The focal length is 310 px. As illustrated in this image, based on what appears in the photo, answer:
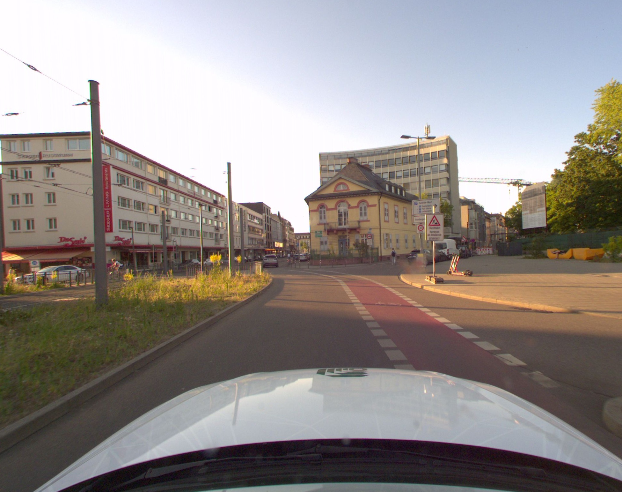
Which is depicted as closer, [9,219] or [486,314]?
[486,314]

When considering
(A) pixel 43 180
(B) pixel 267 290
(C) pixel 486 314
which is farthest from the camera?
(A) pixel 43 180

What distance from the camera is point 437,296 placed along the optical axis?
10800 mm

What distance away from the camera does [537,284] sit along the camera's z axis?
12.1 meters

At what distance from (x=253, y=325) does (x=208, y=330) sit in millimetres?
933

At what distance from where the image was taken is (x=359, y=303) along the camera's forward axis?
9.58 m

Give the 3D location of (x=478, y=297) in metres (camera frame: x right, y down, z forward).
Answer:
(5.51, 1.67, 9.64)

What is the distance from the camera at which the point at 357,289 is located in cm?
1347

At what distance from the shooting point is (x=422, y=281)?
594 inches

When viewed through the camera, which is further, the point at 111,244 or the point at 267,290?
the point at 111,244

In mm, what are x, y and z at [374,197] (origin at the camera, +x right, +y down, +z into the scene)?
(8431, -6141, 39668)

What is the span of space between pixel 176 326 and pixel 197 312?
151cm

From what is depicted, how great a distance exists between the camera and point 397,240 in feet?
144

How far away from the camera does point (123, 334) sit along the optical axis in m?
5.92

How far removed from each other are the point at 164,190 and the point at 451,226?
59.8 m

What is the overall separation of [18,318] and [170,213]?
46849 mm

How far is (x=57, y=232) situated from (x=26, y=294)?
77.2 ft

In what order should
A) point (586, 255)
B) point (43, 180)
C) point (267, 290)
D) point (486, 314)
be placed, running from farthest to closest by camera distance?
point (43, 180) → point (586, 255) → point (267, 290) → point (486, 314)

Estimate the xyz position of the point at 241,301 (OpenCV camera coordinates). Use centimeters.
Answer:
(-216, 177, 1013)

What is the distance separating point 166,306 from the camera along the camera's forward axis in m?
8.62

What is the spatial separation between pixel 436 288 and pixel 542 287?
3985 millimetres

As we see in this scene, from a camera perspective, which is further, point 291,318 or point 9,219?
point 9,219

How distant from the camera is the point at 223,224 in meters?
75.6
